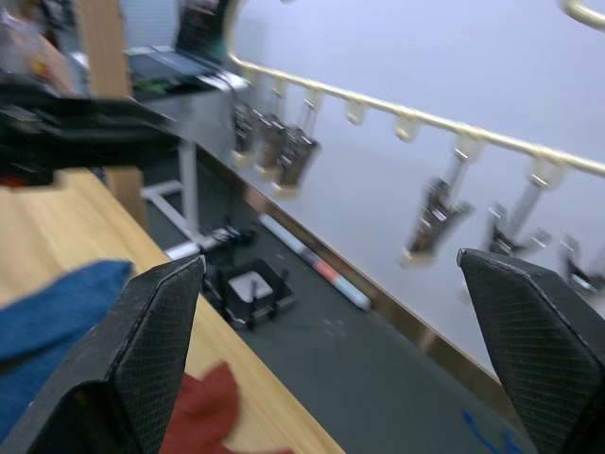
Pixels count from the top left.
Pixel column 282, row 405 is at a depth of 326mm.
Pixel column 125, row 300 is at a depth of 74mm.
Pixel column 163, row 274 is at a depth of 84mm.
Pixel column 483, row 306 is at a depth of 93mm.
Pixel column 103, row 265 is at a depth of 427mm.
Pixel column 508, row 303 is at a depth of 81mm.
